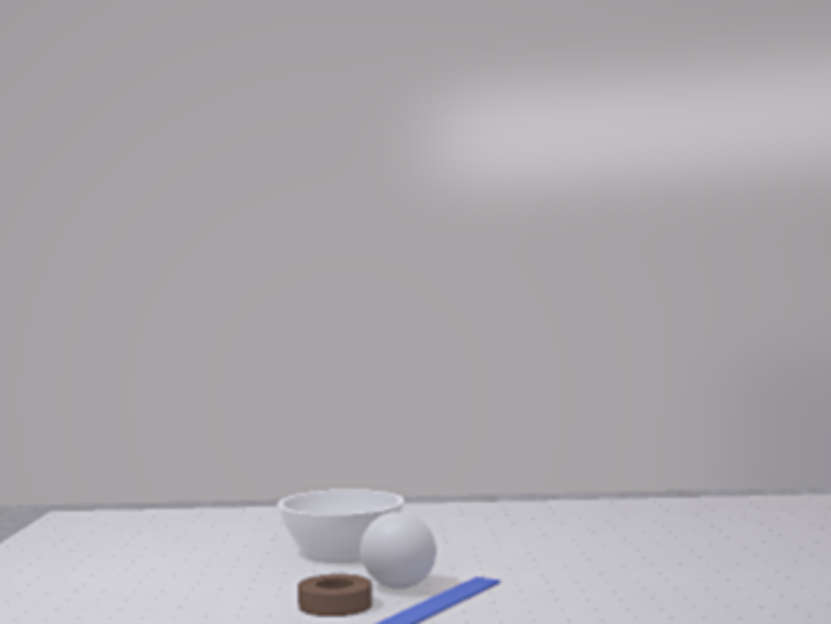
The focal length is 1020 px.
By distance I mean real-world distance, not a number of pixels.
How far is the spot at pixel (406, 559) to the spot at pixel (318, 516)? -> ~0.126 meters
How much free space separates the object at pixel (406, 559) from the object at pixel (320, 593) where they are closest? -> ~0.011 meters
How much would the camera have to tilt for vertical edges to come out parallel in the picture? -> ~1 degree
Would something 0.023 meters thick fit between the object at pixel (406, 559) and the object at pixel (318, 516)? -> Yes
